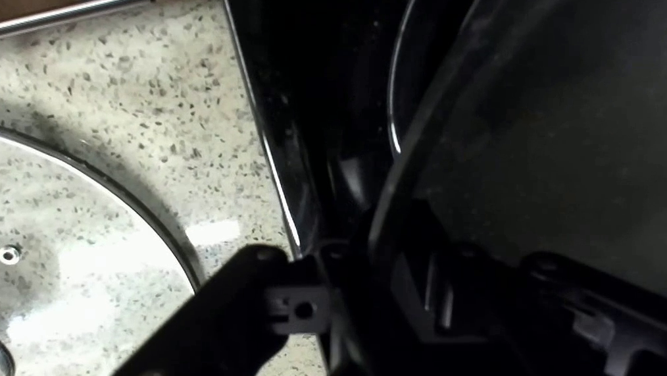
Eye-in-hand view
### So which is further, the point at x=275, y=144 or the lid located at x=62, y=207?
The lid located at x=62, y=207

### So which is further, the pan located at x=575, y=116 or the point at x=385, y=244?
The pan located at x=575, y=116

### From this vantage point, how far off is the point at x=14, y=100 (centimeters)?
Roughly 22.1 centimeters

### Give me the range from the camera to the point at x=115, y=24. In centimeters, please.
Roughly 21.2 centimeters

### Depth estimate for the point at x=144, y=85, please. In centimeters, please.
Roughly 22.4 centimeters

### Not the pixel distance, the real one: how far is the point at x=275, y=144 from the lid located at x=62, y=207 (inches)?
Roughly 5.5 inches

